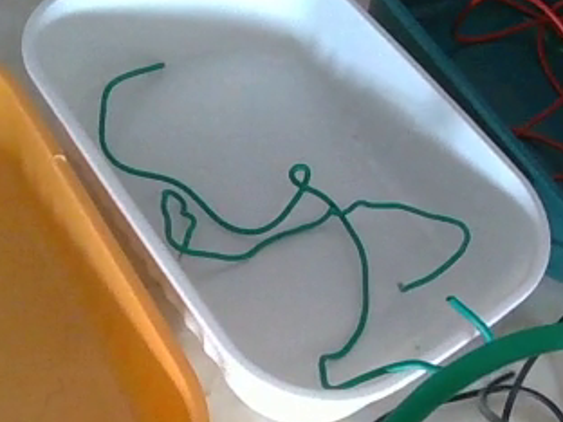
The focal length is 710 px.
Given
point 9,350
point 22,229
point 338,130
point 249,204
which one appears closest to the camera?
point 9,350

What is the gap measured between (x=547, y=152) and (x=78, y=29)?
268 mm

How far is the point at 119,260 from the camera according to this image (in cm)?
26.8

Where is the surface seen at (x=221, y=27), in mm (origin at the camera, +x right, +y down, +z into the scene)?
(-33, -103, 413)

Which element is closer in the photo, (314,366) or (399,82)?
(314,366)

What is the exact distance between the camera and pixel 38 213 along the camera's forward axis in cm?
34.0

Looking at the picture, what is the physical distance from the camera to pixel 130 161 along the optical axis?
36.9 cm

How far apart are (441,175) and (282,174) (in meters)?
0.084

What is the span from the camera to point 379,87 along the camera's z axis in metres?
0.375

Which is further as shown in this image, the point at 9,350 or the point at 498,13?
the point at 498,13

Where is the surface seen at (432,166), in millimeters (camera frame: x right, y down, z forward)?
(78, -23, 363)

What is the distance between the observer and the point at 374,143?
1.287 feet

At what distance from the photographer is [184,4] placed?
394 millimetres

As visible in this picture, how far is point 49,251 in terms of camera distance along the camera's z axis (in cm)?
33.4

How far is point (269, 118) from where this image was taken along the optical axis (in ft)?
1.315

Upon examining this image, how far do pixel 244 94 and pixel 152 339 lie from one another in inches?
7.38

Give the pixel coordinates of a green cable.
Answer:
[484,357]

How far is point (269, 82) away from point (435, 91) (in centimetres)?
11.1
